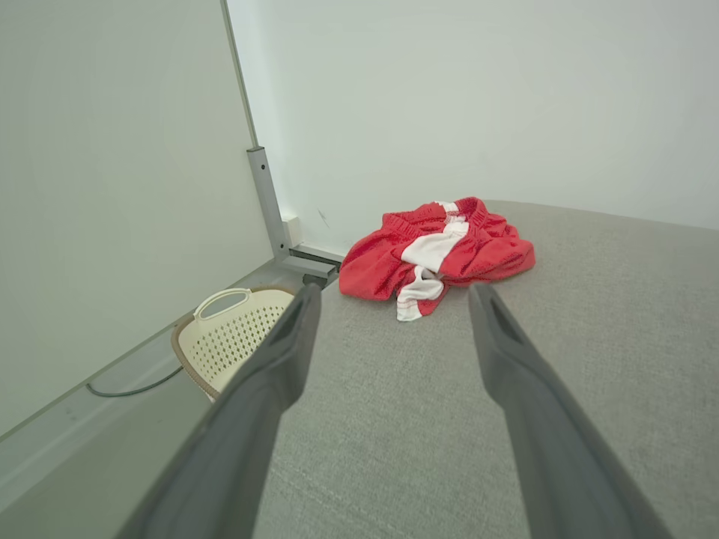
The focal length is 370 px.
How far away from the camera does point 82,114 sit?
2.104ft

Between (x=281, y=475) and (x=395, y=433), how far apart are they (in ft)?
0.252

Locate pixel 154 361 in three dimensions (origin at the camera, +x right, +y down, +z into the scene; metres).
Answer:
(-0.488, 0.220, 0.890)

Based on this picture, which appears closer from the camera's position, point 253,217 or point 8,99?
point 8,99

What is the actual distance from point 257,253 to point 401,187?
1.417ft

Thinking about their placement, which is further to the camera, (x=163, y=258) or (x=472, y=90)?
(x=163, y=258)

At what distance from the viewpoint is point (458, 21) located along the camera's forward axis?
63.7cm

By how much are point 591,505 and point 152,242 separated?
0.863m

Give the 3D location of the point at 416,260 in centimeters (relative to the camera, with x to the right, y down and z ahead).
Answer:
(5.1, -0.8, 32.7)

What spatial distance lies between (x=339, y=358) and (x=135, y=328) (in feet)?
2.135

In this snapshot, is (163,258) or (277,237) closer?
(163,258)

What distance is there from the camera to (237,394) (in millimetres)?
73

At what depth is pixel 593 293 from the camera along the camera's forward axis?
0.310 meters

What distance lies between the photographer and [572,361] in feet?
0.832

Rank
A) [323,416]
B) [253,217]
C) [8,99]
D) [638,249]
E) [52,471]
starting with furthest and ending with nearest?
1. [253,217]
2. [52,471]
3. [8,99]
4. [638,249]
5. [323,416]

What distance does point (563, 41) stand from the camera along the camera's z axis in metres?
0.558

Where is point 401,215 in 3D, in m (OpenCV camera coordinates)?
(0.050, -0.066, 0.442)

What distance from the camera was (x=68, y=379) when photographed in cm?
69.2

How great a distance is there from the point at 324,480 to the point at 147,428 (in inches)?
29.59

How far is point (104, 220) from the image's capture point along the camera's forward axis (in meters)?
0.699

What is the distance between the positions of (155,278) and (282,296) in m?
0.271

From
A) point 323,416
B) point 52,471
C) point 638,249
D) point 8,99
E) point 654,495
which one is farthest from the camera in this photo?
point 52,471

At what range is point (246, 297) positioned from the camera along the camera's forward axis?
0.811 meters
